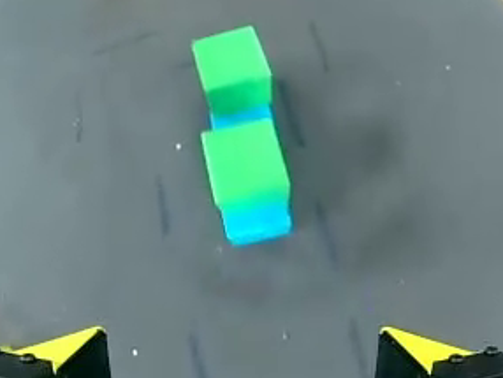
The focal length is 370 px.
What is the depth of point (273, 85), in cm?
21.9
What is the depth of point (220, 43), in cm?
16.0
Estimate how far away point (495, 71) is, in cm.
21.7
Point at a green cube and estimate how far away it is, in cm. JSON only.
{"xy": [231, 58], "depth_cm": 15.7}
